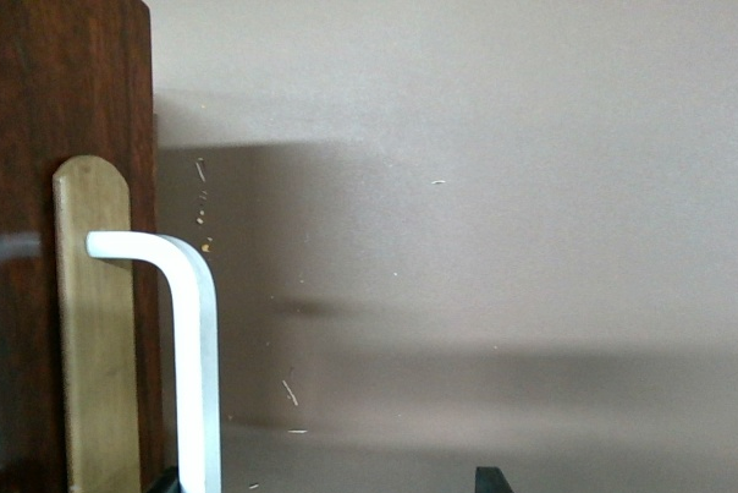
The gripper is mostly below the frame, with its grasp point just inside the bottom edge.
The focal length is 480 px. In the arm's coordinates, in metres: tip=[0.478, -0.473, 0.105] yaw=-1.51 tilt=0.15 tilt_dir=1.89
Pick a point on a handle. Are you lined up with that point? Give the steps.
Handle: pixel (187, 274)
Going straight down, the gripper lands at: (378, 381)
Error right in the picture ≈ -0.036 m
Error up in the picture ≈ 0.073 m
Picture right, in the arm's axes = (cos(yaw), sin(yaw)) = (cos(-1.51), sin(-1.51)) = (0.061, -0.998)
Picture up, in the arm's axes = (-sin(yaw), cos(yaw)) = (0.998, 0.061)
Move = error right × picture right + error up × picture up = -0.036 × (0.061, -0.998) + 0.073 × (0.998, 0.061) = (0.071, 0.040) m
Target = tip + move = (0.478, -0.473) + (0.071, 0.040) = (0.549, -0.433) m
Distance to move = √(0.071² + 0.040²) = 0.081 m
Lined up (within 0.02 m)? 0.081 ≥ 0.02, so no
